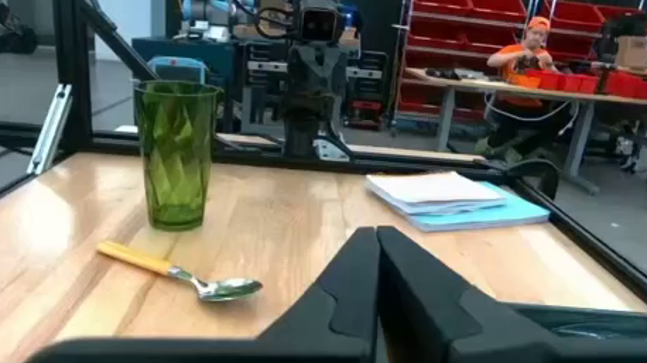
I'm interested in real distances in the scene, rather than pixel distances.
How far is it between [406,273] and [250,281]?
1.110 feet

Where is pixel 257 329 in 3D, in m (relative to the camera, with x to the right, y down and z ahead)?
(-0.053, 0.120, 0.375)

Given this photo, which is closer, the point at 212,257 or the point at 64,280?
the point at 64,280

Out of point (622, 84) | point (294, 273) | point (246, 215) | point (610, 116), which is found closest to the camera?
point (294, 273)

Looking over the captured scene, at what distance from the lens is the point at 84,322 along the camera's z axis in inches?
14.28

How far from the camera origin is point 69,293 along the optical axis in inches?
15.58

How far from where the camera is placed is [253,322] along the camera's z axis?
1.254 feet

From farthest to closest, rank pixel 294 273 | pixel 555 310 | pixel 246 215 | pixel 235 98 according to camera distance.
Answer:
1. pixel 235 98
2. pixel 246 215
3. pixel 294 273
4. pixel 555 310

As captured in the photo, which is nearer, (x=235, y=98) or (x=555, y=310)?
(x=555, y=310)

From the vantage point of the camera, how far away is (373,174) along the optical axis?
0.765 meters

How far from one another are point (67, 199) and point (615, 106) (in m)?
3.840

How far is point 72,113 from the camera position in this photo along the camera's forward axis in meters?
0.708

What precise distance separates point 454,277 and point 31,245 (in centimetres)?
50.0

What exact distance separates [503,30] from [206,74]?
245.8cm

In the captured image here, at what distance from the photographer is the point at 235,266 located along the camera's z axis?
462 mm

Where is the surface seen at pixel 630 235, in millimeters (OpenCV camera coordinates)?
(1734, 302, 2547)

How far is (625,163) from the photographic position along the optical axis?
365.4 centimetres

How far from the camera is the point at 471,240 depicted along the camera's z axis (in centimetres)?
56.5

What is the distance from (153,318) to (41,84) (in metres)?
4.155

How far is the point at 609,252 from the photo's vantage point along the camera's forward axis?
536 millimetres

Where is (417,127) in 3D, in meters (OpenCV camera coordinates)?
(0.780, -0.447, 3.770)

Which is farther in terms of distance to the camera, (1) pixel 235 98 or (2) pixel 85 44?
(1) pixel 235 98

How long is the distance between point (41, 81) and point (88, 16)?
3.874 m
